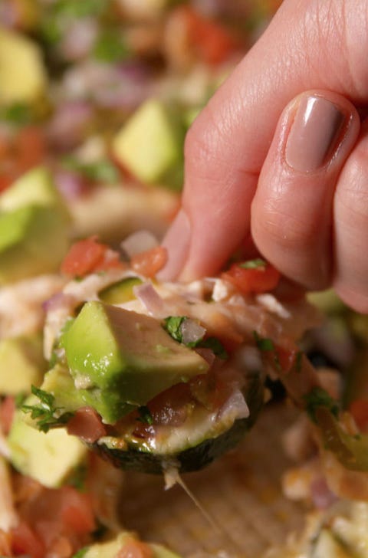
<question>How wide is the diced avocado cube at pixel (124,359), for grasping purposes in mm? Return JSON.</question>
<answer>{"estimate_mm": 22}</answer>
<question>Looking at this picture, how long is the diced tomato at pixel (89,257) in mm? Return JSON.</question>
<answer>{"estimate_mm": 11}</answer>
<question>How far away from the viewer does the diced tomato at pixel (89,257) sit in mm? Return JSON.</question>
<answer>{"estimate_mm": 211}</answer>
